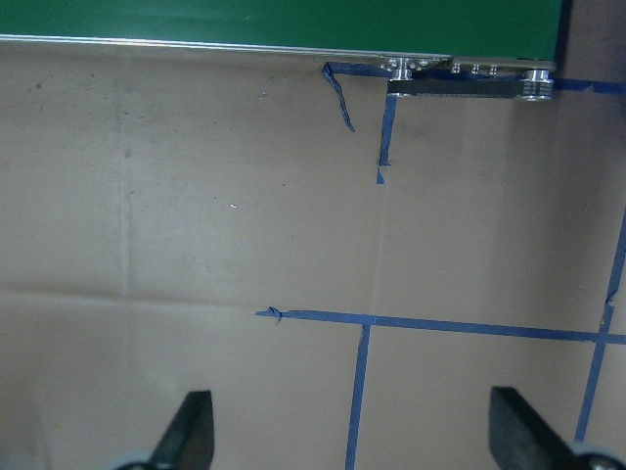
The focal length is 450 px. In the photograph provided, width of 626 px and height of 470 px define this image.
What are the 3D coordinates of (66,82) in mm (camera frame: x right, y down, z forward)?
(-234, -143, 426)

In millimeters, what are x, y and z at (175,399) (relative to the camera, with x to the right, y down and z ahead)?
(-150, 178, 490)

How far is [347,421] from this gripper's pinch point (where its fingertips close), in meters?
0.36

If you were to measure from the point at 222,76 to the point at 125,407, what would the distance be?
0.36 metres

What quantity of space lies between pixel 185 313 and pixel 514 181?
13.88 inches

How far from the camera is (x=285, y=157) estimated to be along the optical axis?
0.43 metres

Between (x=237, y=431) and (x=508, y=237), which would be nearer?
(x=508, y=237)

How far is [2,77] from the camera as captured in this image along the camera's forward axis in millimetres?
426

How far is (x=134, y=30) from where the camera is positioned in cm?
34.7

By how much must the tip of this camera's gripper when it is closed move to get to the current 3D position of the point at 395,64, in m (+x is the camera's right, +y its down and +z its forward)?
(0.052, -0.194, 0.202)

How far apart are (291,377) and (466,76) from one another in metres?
0.34

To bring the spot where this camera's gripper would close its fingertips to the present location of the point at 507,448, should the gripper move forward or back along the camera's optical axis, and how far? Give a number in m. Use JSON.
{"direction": "back", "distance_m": 0.028}

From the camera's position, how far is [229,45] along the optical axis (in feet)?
1.14

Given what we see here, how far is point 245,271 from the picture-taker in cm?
45.9

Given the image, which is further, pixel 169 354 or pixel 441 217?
pixel 169 354

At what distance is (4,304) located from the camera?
1.551 ft

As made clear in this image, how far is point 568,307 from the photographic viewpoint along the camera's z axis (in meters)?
0.46

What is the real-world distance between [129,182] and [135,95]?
0.271 ft

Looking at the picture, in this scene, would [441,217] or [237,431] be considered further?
[237,431]

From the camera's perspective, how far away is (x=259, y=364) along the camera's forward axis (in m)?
0.48

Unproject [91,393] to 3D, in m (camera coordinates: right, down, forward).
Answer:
(-0.242, 0.171, 0.491)

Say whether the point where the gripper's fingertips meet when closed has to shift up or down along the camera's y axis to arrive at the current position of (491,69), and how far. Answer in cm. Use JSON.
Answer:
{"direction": "up", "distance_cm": 18.3}

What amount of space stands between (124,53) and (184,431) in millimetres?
397

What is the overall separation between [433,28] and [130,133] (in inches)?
11.30

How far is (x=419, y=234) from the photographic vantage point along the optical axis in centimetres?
44.7
